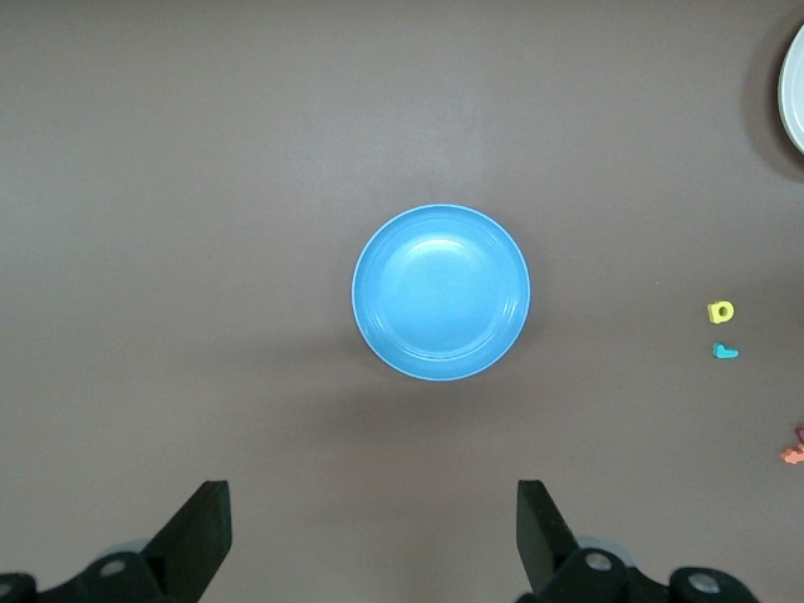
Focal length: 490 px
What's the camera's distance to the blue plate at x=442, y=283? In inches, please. Roughly 22.0 in from the viewpoint.
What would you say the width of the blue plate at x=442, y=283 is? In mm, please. Best guess: 196 mm.
